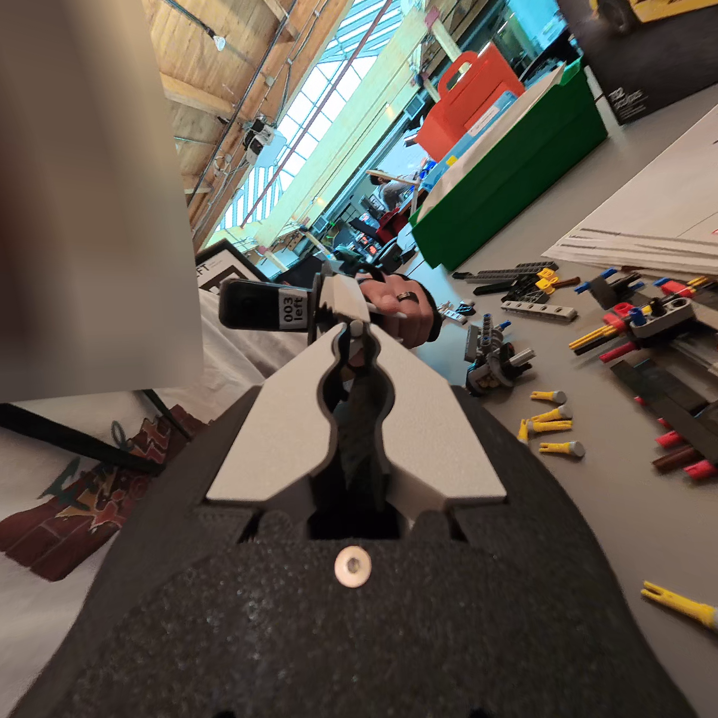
From the point at (638, 44), how far is the point at (536, 99) (centimeters)? -> Straight line: 11 centimeters.
8 centimeters — is the point at (676, 239) closer than that to the camera? Write 1 for yes and 0 for no. -> 0
How far off is the point at (46, 459) from the point at (618, 430) (centimeters)? -> Roughly 35 centimeters.
Need to know if the point at (618, 430) is further from the camera than the point at (46, 459). Write 1 for yes and 0 for no. -> 0
Say the depth of the point at (572, 110). Answer in centimeters. -> It's about 40 centimeters away.
Looking at this photo, is the point at (638, 44) or the point at (685, 534) farther from where the picture was taken? -> The farther one is the point at (638, 44).
Estimate the distance that separates the point at (685, 534) and the point at (676, 239). Answer in centimeters. -> 19 centimeters or so.
